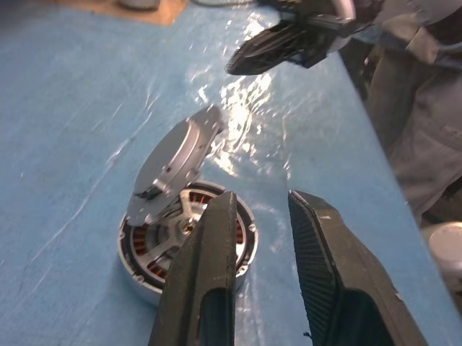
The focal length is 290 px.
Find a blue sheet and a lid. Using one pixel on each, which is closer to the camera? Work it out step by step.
Blue sheet: at (95, 86), depth ≈ 34.6 cm
Lid: at (170, 169), depth ≈ 15.8 cm
Compare the depths: 15.8 < 34.6
Closer to the camera: lid
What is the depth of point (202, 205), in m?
0.209
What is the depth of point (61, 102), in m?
0.316
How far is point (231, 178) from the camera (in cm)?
27.1
